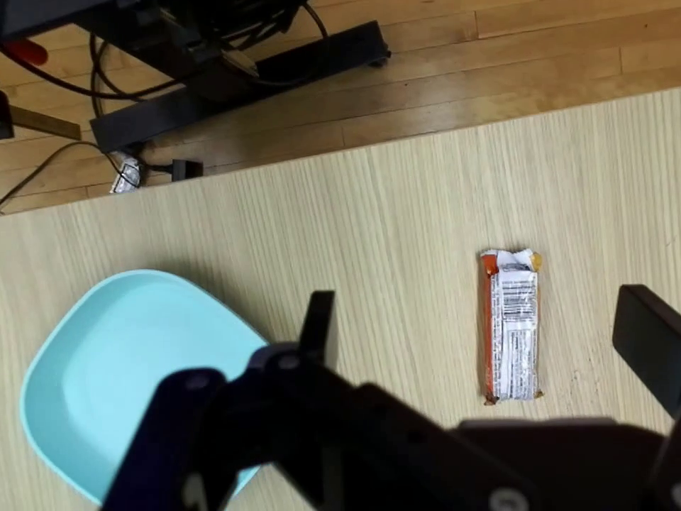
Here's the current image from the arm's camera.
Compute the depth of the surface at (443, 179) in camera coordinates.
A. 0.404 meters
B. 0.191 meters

A

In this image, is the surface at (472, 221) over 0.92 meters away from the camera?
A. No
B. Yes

A

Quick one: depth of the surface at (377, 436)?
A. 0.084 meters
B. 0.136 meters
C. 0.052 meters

A

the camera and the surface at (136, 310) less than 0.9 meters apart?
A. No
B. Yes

B

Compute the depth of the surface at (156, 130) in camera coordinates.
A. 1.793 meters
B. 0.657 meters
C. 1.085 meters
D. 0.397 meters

C

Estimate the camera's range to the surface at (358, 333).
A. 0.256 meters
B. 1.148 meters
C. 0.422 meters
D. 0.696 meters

C

